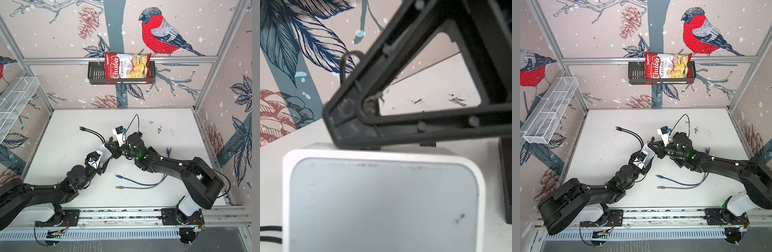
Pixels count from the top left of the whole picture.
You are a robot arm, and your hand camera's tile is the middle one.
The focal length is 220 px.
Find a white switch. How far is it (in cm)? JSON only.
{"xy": [381, 230], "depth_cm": 7.4}
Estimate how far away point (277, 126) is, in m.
0.562
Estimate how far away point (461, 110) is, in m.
0.064
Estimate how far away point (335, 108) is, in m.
0.078
